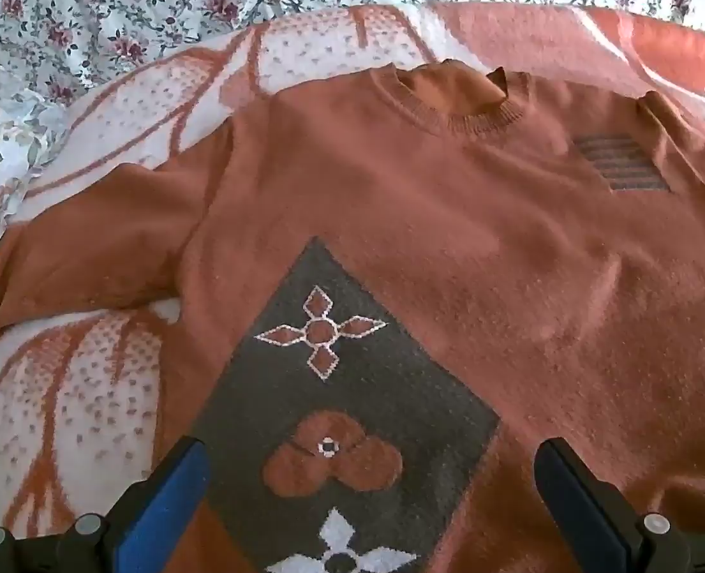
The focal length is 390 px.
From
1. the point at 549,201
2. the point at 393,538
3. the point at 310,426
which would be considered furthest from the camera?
the point at 549,201

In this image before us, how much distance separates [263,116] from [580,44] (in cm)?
42.5

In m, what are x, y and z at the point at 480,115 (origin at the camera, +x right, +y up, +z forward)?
(0.120, 0.167, 0.340)

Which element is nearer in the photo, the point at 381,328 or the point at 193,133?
the point at 381,328

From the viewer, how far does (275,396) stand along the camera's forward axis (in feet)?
0.695

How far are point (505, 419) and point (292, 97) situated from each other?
33.8 centimetres

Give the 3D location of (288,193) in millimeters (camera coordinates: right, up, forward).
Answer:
(-50, 72, 295)

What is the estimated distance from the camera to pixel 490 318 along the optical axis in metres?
0.222

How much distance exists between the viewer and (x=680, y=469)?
0.146 meters

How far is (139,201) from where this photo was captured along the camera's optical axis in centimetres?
32.5

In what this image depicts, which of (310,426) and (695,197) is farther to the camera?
(695,197)

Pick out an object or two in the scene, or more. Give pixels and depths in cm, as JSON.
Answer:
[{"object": "orange-and-white patterned woven blanket", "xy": [62, 408], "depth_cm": 21.9}, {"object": "small grey striped rectangle", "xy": [622, 163], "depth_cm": 29.3}, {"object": "rust-orange short-sleeved knit sweater", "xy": [509, 295], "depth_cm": 23.1}]

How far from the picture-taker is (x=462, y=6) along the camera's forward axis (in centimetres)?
39.7

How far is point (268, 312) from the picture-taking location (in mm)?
242

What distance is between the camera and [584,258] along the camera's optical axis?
0.791ft

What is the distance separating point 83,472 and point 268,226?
0.215 m

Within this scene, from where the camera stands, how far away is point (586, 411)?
0.604 ft

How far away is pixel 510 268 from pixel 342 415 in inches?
5.61
